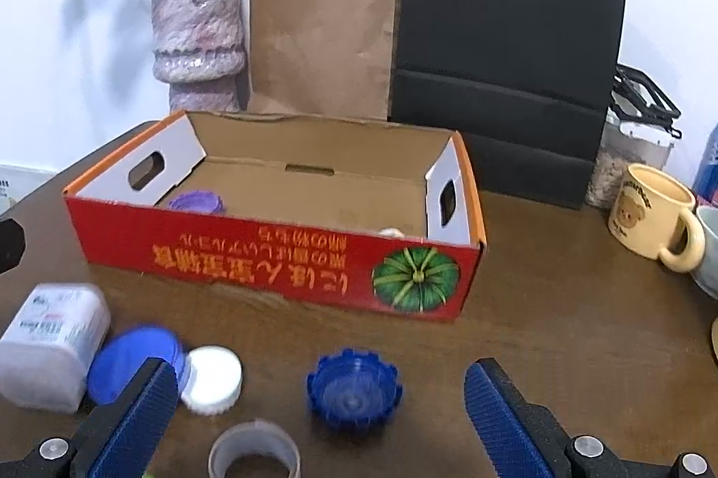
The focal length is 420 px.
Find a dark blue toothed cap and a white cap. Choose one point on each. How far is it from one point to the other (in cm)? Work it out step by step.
Dark blue toothed cap: pixel (353, 393), depth ≈ 22.6 cm
White cap: pixel (212, 378), depth ≈ 22.7 cm
Difference in the image plane ≈ 8.1 cm
Depth difference = 22.7 - 22.6 = 0.1 cm
Straight-line distance = sqrt(difference in the image plane^2 + depth difference^2) = sqrt(8.1^2 + 0.1^2) = 8.1 cm
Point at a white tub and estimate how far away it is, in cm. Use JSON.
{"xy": [50, 344], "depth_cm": 20.3}
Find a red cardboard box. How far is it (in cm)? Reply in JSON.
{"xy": [260, 254], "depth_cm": 28.4}
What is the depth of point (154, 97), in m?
0.662
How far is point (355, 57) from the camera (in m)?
0.473
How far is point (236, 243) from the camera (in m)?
0.283
